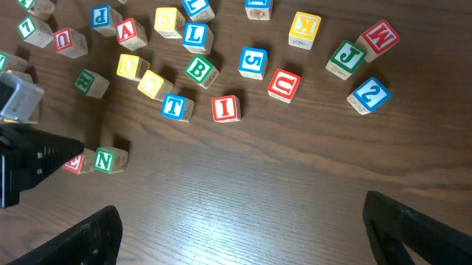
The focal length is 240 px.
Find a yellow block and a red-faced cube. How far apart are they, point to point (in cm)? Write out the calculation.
Yellow block: at (305, 25), depth ~ 27.8 cm
Red-faced cube: at (285, 80), depth ~ 28.0 cm
Offset in the image plane ~ 6.9 cm
Depth offset = 28.0 - 27.8 = 0.2 cm
Distance = sqrt(offset in the image plane**2 + depth offset**2) = sqrt(6.9**2 + 0.2**2) = 6.9 cm
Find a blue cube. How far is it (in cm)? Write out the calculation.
Pixel: (253, 62)
Opposite edges: (250, 77), (256, 48)
Apparent size = sqrt((256 - 250)**2 + (77 - 48)**2) = 30 px
Actual size ~ 3.5 cm
Depth = focal length * actual size / apparent size = 240 * 3.5 / 30 = 28.0 cm
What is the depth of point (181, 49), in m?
0.342
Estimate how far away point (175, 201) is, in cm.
33.5
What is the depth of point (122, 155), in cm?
34.2
